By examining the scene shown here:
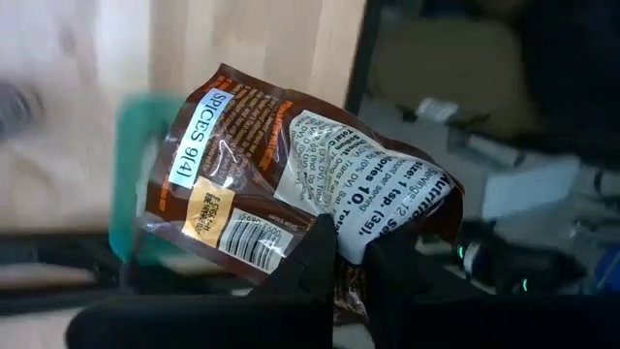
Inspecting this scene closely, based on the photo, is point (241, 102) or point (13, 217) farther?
point (13, 217)

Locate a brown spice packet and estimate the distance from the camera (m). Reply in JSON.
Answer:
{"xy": [253, 184], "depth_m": 0.108}

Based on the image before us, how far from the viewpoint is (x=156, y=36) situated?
24.8 centimetres

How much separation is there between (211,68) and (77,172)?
143 millimetres

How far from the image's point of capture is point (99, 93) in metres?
0.247

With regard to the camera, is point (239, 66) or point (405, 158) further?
point (239, 66)

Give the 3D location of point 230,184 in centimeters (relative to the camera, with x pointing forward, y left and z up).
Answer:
(10.9, 2.9, -0.2)

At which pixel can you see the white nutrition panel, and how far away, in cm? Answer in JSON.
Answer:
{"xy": [360, 228], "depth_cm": 8.8}

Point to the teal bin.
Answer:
(136, 174)

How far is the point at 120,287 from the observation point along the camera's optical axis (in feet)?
0.907

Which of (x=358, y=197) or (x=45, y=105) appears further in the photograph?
(x=45, y=105)

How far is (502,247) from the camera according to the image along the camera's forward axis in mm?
421

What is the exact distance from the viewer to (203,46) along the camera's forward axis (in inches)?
10.35

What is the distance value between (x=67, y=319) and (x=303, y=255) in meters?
0.346

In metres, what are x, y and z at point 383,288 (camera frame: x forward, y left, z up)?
(0.069, -0.016, -0.025)

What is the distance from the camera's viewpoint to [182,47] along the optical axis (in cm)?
25.7

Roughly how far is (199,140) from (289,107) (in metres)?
0.035

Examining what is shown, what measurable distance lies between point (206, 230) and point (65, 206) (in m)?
0.235

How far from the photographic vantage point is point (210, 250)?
0.372ft

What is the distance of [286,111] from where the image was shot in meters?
0.117
